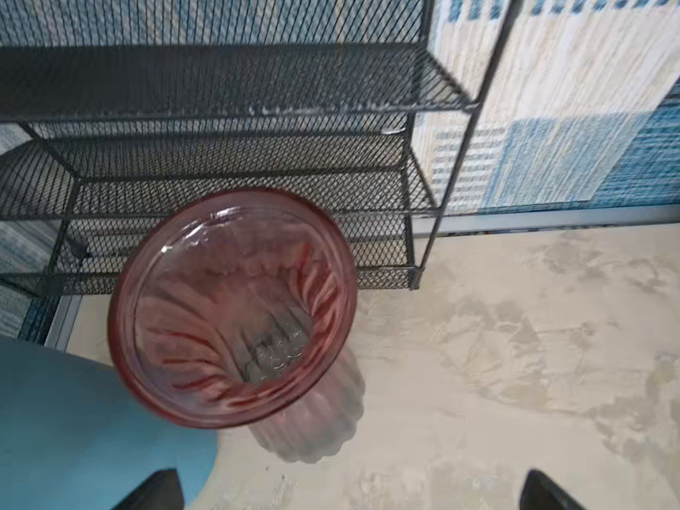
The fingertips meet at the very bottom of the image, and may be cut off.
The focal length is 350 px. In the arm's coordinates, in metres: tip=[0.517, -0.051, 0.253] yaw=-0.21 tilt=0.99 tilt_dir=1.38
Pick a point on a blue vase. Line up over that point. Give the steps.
Blue vase: at (24, 438)
Going straight down, the gripper lands at: (360, 500)
Gap right in the image ≈ -0.136 m
Gap up in the image ≈ 0.019 m
Image right, in the arm's axes = (cos(yaw), sin(yaw)) = (cos(-0.21), sin(-0.21)) = (0.978, -0.208)
Image up, in the arm's axes = (-sin(yaw), cos(yaw)) = (0.208, 0.978)
Move = gap right × image right + gap up × image up = -0.136 × (0.978, -0.208) + 0.019 × (0.208, 0.978) = (-0.129, 0.047) m
Target = tip + move = (0.517, -0.051) + (-0.129, 0.047) = (0.388, -0.004) m
Distance to move = √((-0.129)² + 0.047²) = 0.137 m
Lined up already (within 0.02 m)? 0.137 ≥ 0.02, so no
